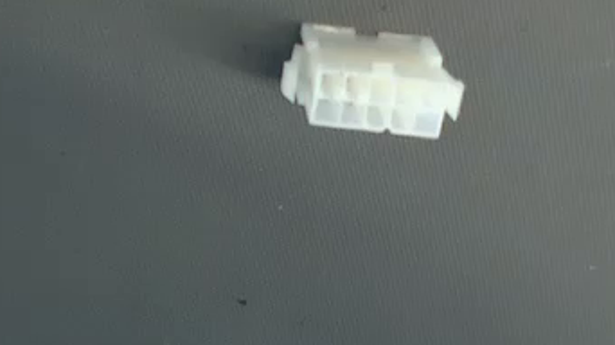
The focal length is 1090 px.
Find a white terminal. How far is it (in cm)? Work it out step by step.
Position in the image: (382, 81)
Edges: (284, 71), (463, 91)
Span in the image = √((463 − 284)² + (91 − 71)²) = 180 px
Physical span ≈ 3.1 cm
Distance from the camera = focal length × physical span ÷ span in the image = 1090 × 3.1 ÷ 180 = 18.8 cm
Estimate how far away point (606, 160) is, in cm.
21.4
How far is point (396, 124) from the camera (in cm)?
18.5
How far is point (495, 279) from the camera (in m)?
0.23
